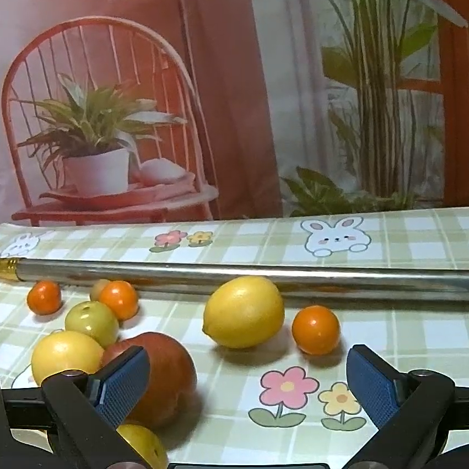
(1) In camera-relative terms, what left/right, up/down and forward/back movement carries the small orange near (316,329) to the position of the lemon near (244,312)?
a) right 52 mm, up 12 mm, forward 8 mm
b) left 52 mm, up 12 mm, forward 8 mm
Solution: b
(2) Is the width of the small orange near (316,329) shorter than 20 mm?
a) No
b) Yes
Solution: a
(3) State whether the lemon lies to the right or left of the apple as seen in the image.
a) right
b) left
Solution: a
